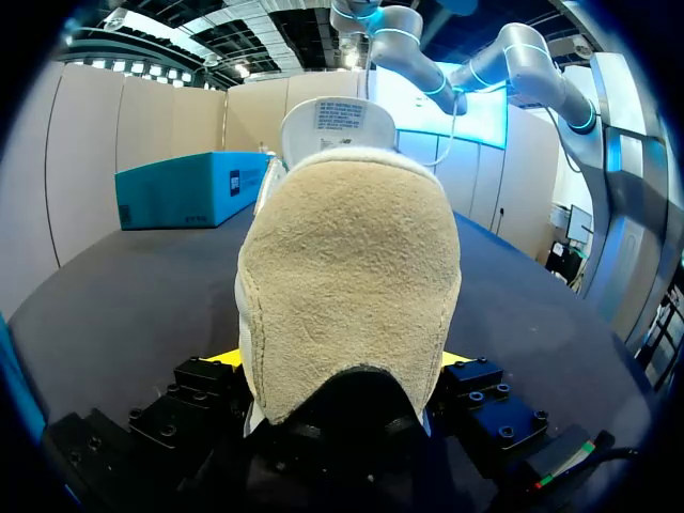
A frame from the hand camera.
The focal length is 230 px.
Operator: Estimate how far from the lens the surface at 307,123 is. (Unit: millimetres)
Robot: Approximately 128 millimetres
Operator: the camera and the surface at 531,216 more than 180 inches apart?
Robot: Nope
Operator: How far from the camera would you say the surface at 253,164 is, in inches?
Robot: Approximately 21.0 inches
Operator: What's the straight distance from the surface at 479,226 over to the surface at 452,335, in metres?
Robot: Approximately 0.509 metres
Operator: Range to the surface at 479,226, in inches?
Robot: Approximately 21.4 inches
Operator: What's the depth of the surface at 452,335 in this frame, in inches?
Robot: Approximately 6.5 inches
